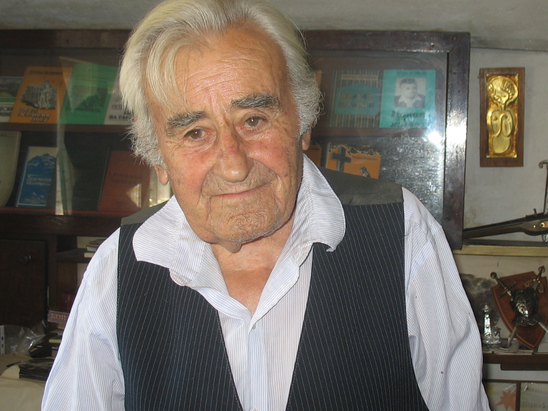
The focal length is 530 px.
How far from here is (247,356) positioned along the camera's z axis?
948mm

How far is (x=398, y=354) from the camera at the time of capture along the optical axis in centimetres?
94

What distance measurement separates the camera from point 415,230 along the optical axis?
3.24ft

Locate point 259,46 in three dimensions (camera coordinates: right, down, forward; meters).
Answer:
(-0.02, -0.28, 0.94)

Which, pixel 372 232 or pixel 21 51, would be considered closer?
pixel 372 232

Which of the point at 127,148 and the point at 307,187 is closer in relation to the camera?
the point at 307,187

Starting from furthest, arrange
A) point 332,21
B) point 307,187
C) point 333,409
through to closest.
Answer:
point 332,21
point 307,187
point 333,409

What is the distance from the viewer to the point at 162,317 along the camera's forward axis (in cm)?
98

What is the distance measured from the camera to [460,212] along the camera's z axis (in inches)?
63.8

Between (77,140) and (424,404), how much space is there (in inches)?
62.3

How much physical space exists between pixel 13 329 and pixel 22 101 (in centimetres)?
86

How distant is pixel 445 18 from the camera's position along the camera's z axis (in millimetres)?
1805

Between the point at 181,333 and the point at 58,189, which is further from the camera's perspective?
the point at 58,189

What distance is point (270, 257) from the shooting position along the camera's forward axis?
1.06 meters

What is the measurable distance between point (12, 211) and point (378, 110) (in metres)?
1.36

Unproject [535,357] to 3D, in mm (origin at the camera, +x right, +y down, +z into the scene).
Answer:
(882, 513, 1702)

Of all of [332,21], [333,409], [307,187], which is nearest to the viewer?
[333,409]

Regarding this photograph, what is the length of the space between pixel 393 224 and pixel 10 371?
151 cm

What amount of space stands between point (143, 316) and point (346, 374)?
1.22 ft

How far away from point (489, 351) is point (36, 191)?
171 cm

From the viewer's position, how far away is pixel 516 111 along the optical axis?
1904mm

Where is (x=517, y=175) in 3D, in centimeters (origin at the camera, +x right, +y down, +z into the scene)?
(95, -12, 196)

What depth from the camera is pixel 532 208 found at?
196cm
